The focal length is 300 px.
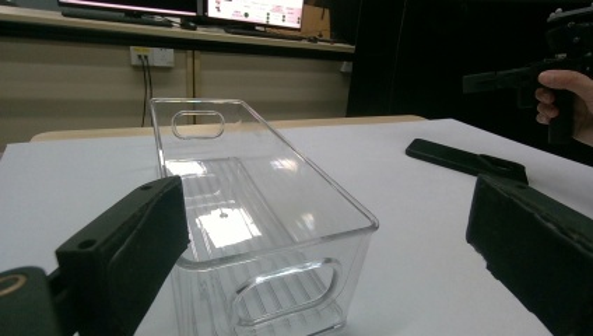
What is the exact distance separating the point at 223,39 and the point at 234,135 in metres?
0.90

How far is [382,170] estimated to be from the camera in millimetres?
409

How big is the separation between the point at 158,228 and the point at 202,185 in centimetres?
24.9

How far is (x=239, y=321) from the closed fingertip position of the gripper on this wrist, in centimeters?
8.1

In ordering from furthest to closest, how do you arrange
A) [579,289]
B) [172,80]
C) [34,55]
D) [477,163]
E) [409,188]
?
1. [172,80]
2. [34,55]
3. [477,163]
4. [409,188]
5. [579,289]

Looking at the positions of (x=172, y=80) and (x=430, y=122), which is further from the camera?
(x=172, y=80)

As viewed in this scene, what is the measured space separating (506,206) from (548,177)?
507 millimetres

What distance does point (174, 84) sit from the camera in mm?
1427

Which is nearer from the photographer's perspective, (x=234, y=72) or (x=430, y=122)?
(x=430, y=122)

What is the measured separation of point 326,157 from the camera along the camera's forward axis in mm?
421

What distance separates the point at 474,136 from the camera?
23.79 inches

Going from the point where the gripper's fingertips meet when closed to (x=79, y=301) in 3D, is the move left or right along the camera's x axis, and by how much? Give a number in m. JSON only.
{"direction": "left", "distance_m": 0.052}

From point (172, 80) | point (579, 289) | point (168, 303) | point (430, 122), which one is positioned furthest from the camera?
point (172, 80)

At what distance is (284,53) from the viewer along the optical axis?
4.189 feet

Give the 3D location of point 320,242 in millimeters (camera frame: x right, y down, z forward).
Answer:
(11, 35, 141)

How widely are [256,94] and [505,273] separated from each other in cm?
171.7

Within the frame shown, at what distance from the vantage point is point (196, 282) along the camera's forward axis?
0.12 m

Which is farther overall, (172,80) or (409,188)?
(172,80)

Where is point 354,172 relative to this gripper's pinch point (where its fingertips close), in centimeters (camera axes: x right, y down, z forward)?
(6.4, -0.1, 27.5)

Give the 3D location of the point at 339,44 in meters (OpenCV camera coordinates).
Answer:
(0.275, -0.812, 1.985)

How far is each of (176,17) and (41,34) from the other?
90.5 centimetres

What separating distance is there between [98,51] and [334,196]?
1.40 m

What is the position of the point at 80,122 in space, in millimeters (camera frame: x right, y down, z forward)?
(-921, -194, 1279)

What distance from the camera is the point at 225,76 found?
5.155 feet

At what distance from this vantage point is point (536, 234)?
68mm

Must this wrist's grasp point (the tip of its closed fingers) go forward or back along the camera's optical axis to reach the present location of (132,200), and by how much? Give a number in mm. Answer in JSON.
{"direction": "back", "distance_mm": 38}

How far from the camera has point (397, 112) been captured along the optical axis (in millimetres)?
1655
